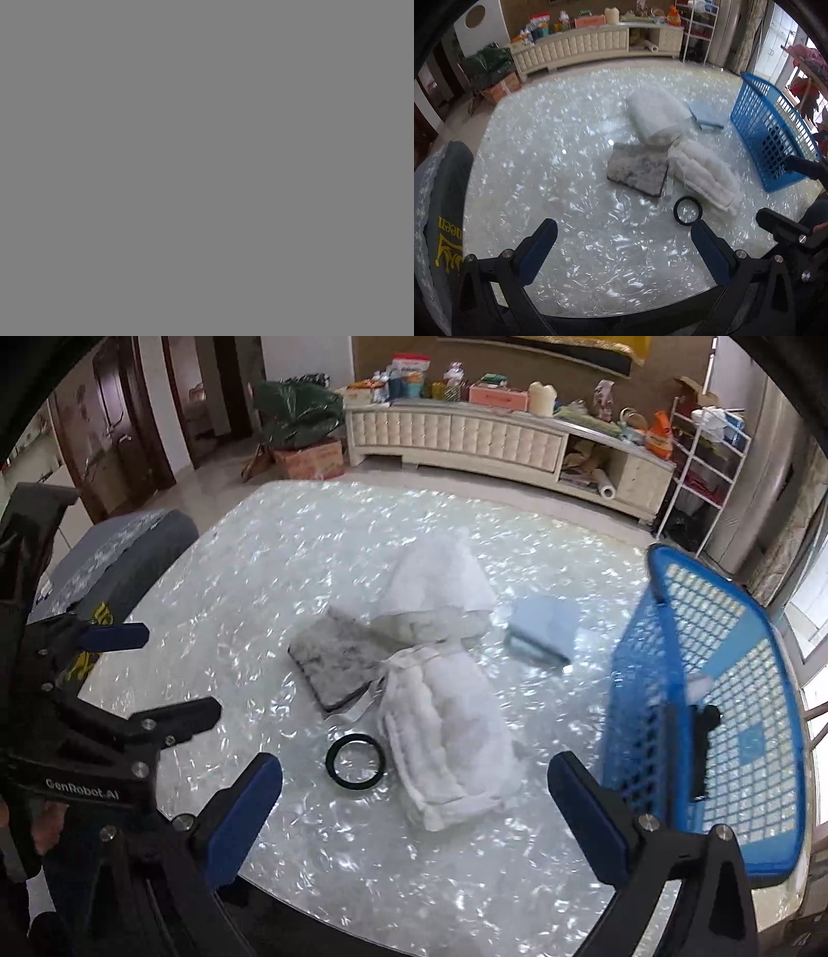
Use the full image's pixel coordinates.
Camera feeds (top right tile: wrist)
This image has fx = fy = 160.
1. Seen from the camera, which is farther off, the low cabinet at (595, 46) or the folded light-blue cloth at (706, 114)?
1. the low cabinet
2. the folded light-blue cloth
1
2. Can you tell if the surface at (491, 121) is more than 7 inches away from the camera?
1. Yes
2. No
1
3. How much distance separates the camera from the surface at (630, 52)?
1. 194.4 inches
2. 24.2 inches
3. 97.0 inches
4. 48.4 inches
4
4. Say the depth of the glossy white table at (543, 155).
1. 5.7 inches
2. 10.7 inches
2
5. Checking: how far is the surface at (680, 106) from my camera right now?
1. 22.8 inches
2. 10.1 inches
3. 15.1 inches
2
